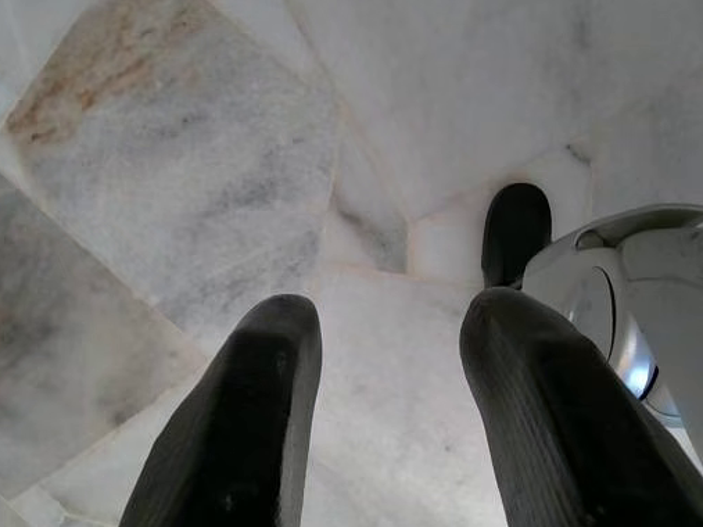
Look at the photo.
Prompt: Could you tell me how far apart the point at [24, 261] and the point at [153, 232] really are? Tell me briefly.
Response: Best guess: 6.8 in.

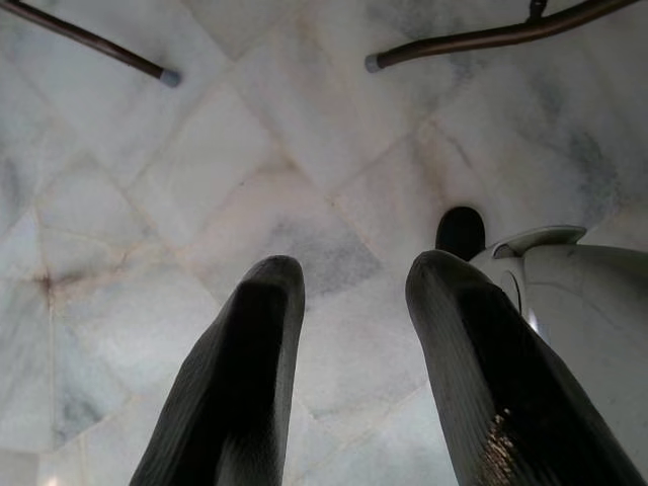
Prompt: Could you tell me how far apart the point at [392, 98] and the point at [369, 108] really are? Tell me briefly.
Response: Best guess: 1.7 in.

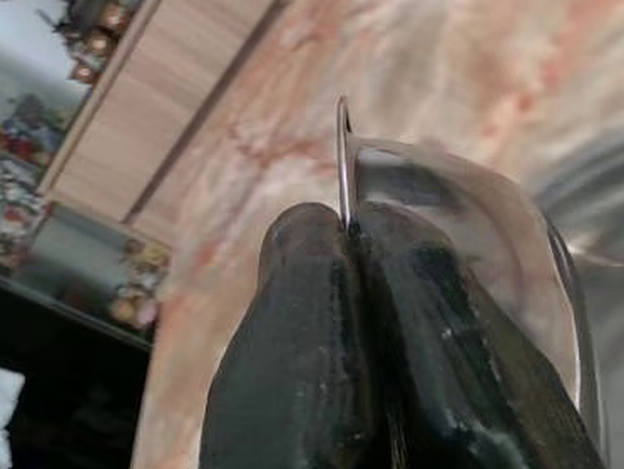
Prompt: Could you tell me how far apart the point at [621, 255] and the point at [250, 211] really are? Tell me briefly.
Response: Best guess: 18.0 in.

